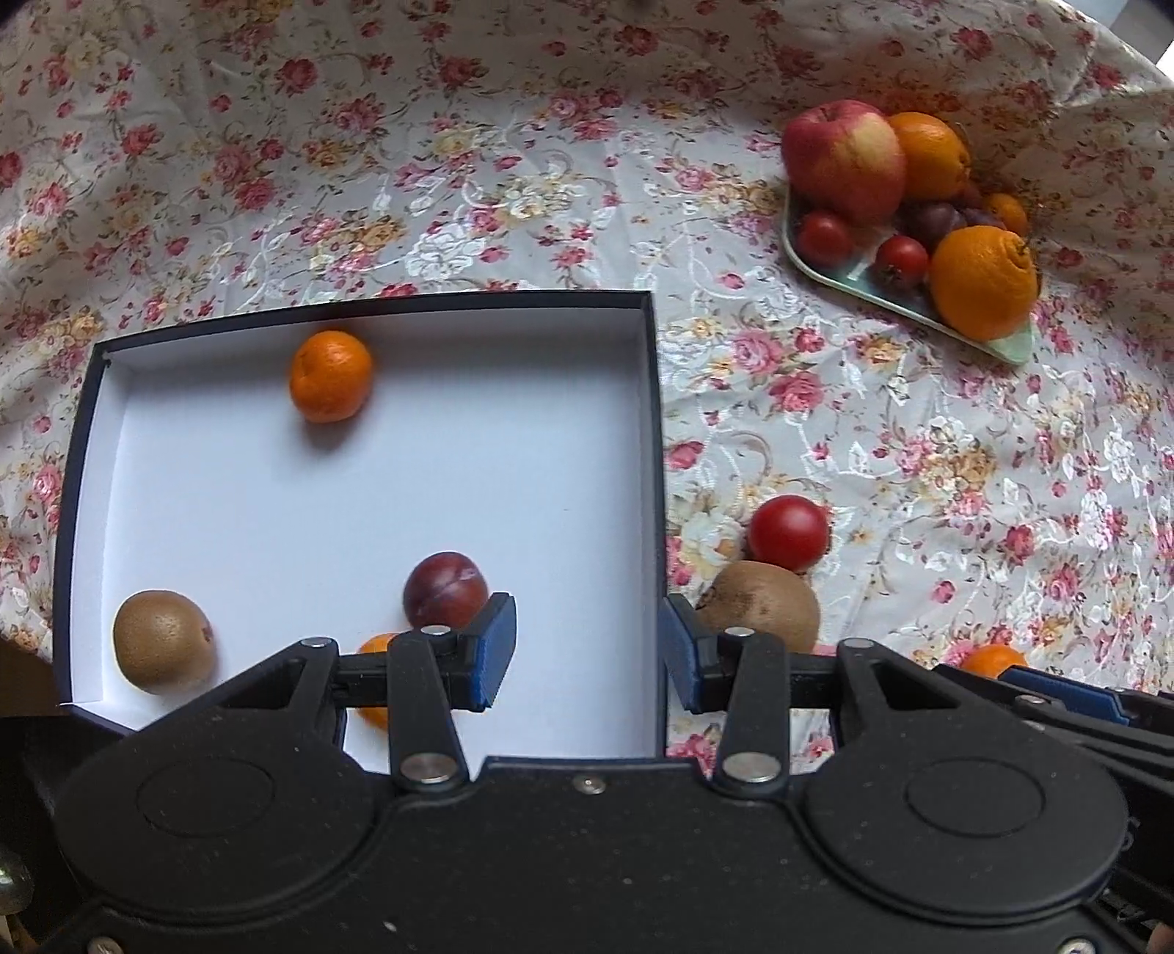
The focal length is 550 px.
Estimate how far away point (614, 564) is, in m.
0.231
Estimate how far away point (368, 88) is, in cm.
26.9
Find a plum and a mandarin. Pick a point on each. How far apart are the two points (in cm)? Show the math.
Plum: at (445, 589), depth ≈ 20.0 cm
Mandarin: at (331, 375), depth ≈ 21.7 cm
Gap across the image ≈ 10.5 cm
Depth gap = 21.7 − 20.0 = 1.7 cm
Straight-line distance = √(gap across the image² + depth gap²) = √(10.5² + 1.7²) = 10.6 cm
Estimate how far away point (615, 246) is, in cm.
27.8
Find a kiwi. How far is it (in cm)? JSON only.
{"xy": [163, 641], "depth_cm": 18.2}
